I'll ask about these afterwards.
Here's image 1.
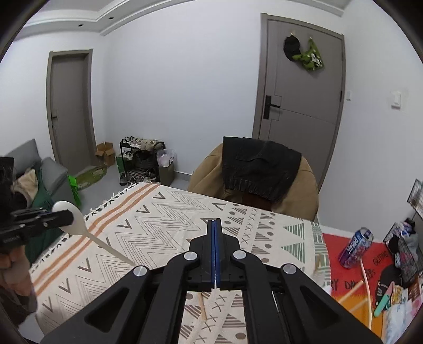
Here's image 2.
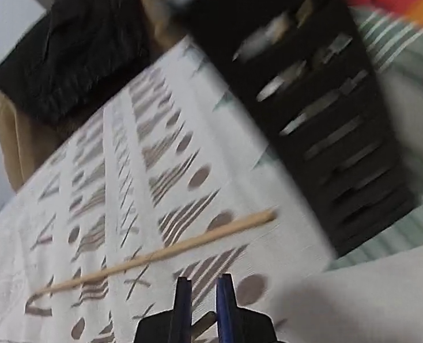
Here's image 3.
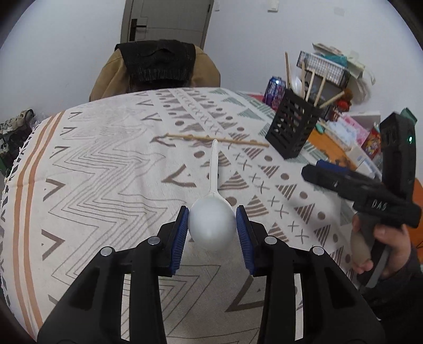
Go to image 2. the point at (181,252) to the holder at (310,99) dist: 5.2 inches
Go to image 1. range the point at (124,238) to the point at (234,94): 60.0 inches
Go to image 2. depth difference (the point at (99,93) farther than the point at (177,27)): 17.7 inches
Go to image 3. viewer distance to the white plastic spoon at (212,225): 4.6 inches
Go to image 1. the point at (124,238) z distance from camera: 14.0 inches
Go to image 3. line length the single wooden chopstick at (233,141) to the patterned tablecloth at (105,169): 8.8 inches
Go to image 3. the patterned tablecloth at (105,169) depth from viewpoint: 7.7 inches
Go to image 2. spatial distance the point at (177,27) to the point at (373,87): 2.4 inches
